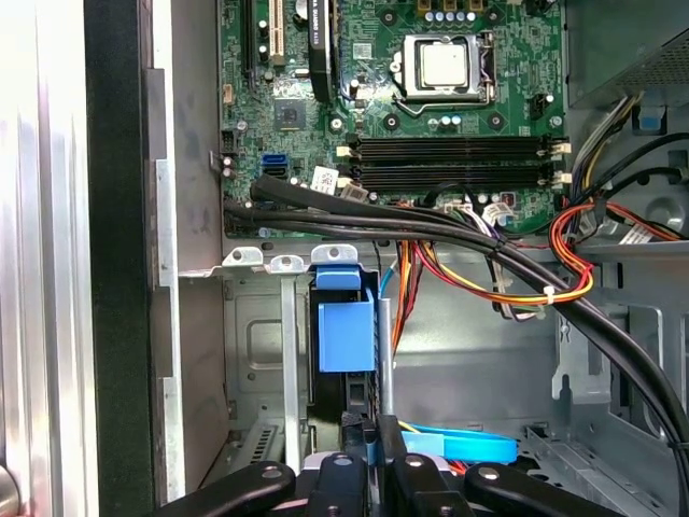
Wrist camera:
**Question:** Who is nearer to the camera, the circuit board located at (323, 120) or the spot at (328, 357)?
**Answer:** spot at (328, 357)

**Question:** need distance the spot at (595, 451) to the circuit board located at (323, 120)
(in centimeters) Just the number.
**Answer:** 29.2

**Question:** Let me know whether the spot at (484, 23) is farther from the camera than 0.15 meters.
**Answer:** Yes.

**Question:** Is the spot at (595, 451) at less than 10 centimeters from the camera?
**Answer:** No.

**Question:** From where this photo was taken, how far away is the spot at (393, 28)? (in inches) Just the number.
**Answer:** 11.9

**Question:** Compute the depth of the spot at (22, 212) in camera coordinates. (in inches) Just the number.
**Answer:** 12.2

